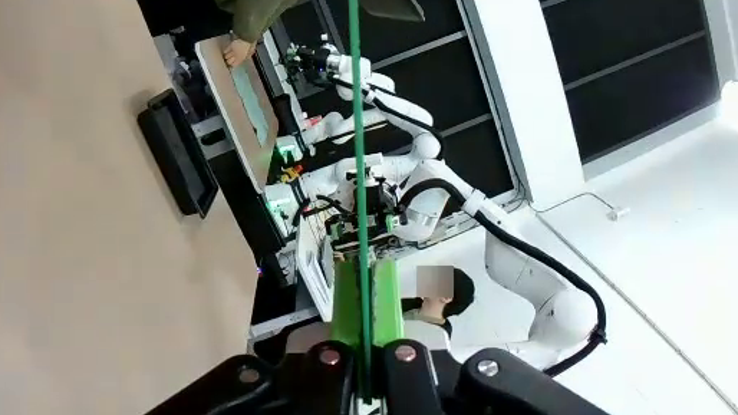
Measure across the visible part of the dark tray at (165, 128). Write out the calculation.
True size ≈ 18.8 cm
Opposite edges: (152, 98), (206, 214)
Size in pixels = sqrt((206 - 152)^2 + (214 - 98)^2) = 128 px
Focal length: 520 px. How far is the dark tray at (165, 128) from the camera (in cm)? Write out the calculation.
Depth = focal length * true size / size in pixels = 520 * 18.8 / 128 = 76.4 cm
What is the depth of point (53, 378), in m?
0.31
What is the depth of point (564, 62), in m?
4.94
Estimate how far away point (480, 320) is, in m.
4.03
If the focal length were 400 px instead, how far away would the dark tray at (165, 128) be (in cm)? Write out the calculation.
Depth = focal length * true size / size in pixels = 400 * 18.8 / 128 = 58.8 cm
